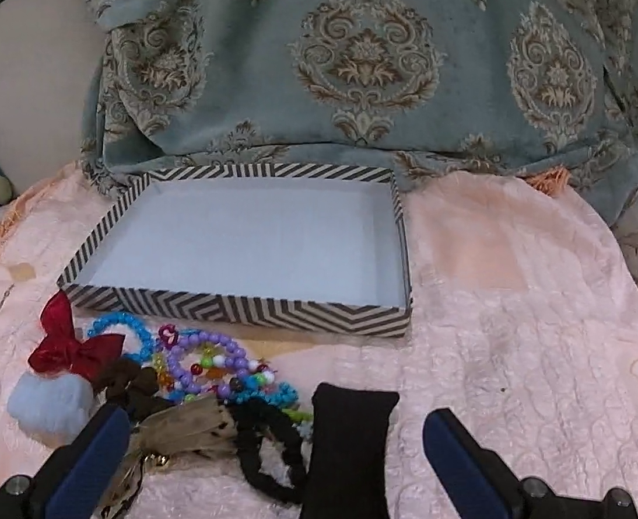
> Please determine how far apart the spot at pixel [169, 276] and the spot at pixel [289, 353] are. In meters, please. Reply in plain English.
Straight-line distance, the spot at pixel [169, 276] to the spot at pixel [289, 353]: 0.154 meters.
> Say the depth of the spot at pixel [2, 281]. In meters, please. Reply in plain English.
In this image, the depth of the spot at pixel [2, 281] is roughly 0.348 meters.
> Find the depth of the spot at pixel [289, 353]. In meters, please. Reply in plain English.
In camera coordinates, the spot at pixel [289, 353] has a depth of 0.267 meters.
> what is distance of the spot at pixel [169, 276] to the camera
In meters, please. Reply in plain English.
Seen from the camera, the spot at pixel [169, 276] lies at a depth of 0.333 meters.
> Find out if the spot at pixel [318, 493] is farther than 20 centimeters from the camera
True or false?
False
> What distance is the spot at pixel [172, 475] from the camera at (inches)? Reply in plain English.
The camera sees the spot at pixel [172, 475] at a depth of 7.2 inches.
